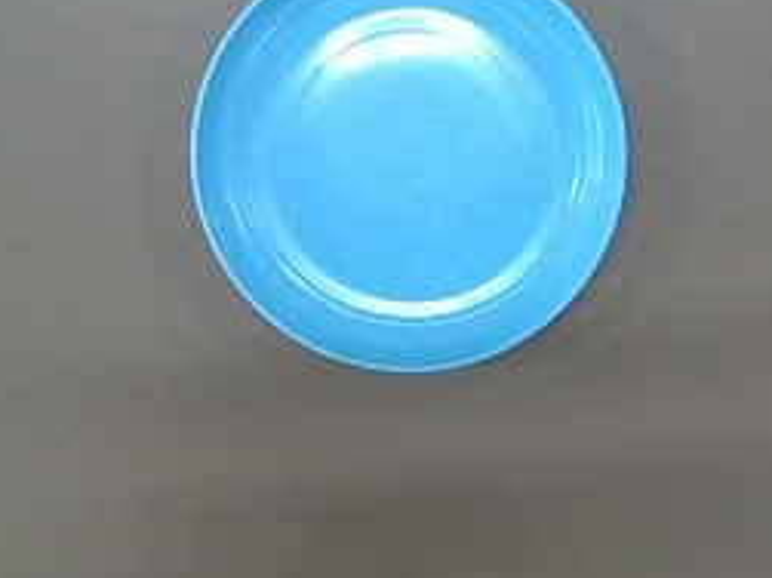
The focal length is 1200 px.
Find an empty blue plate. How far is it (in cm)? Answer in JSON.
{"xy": [413, 155], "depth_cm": 55.9}
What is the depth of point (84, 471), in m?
0.588
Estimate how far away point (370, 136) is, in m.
0.558
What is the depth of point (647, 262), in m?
0.568
